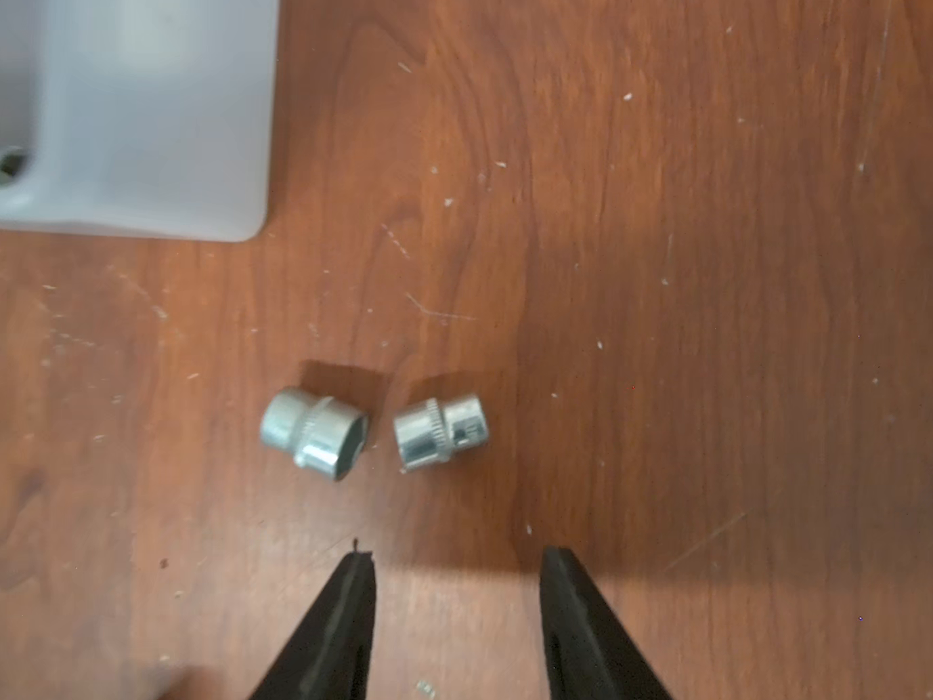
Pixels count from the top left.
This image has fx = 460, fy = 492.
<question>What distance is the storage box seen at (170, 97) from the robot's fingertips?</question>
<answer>104 mm</answer>
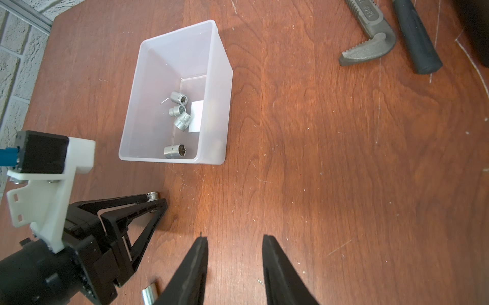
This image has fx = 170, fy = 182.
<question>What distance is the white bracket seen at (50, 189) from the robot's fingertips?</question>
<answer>156 mm</answer>
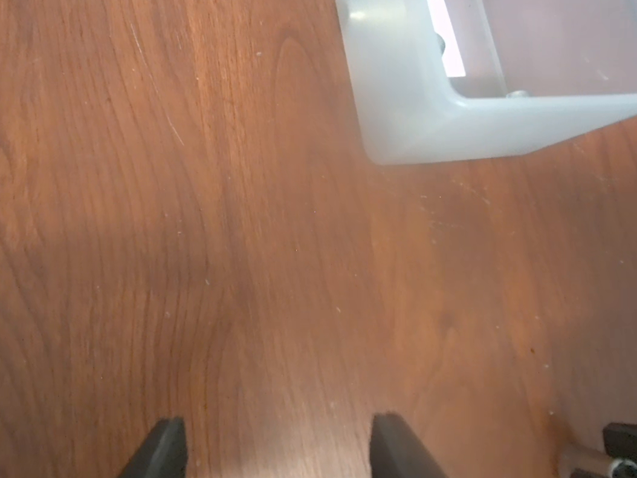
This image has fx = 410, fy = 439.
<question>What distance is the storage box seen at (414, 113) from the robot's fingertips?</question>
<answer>103 mm</answer>
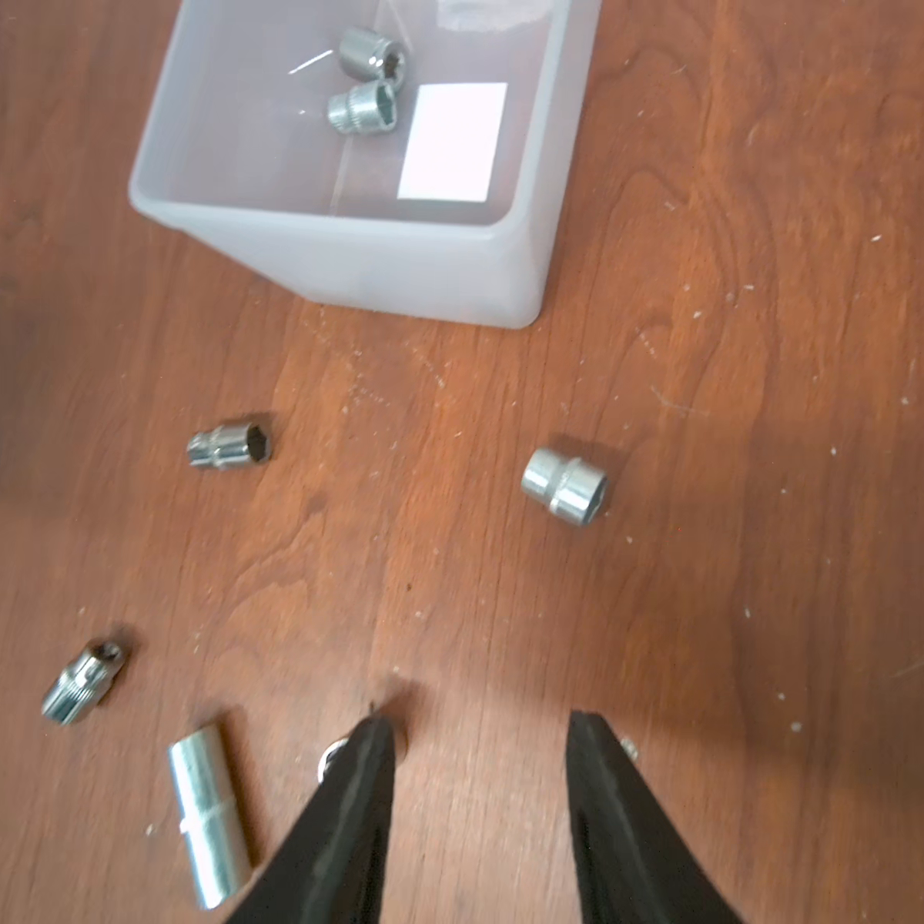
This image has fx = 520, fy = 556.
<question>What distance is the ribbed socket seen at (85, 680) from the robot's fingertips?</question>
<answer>178 mm</answer>
